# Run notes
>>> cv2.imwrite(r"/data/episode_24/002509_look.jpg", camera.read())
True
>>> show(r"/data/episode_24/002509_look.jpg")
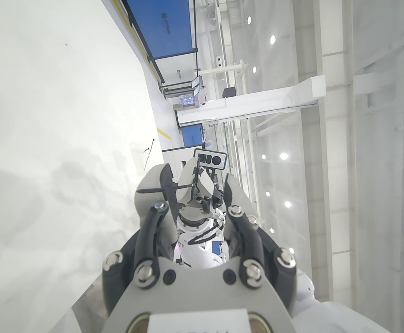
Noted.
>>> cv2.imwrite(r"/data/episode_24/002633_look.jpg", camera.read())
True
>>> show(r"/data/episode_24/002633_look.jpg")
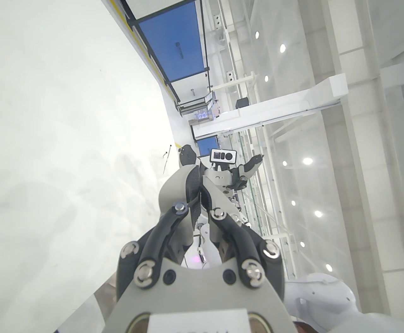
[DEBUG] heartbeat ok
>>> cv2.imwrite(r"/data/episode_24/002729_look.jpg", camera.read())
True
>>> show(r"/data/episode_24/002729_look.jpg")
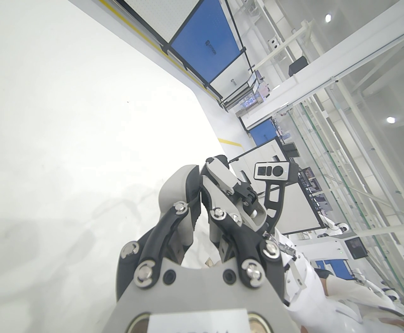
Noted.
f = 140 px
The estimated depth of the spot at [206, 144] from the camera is 0.49 m.
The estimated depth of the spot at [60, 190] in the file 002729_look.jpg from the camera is 0.15 m.
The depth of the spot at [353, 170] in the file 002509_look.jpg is 2.74 m.
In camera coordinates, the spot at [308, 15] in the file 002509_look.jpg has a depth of 2.71 m.
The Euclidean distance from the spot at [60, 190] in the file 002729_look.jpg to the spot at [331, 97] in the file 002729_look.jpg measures 4.63 m.
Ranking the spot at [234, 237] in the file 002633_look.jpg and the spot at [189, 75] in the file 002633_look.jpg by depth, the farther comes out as the spot at [189, 75] in the file 002633_look.jpg.
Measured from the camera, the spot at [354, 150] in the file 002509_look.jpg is 2.66 m away.
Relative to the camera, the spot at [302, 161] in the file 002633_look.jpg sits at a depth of 3.52 m.
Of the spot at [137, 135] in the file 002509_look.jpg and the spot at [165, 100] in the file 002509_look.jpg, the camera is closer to the spot at [137, 135] in the file 002509_look.jpg.
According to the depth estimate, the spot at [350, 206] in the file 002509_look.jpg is 2.85 m from the camera.
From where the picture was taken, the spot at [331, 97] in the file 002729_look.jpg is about 3.15 m away.
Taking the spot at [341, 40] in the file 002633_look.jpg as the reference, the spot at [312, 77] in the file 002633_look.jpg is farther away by 0.49 m.
